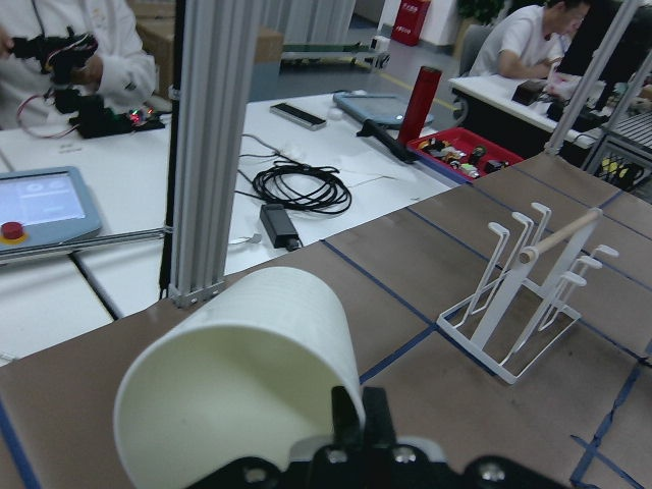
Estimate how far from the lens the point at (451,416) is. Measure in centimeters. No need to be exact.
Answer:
56 centimeters.
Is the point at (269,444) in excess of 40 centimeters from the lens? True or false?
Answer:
False.
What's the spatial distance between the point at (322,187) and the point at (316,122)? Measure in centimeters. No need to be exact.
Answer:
41 centimeters.
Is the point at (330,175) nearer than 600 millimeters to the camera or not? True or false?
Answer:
False.
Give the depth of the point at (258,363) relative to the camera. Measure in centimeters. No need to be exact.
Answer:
21 centimeters.
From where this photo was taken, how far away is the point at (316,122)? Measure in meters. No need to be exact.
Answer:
1.39 meters.
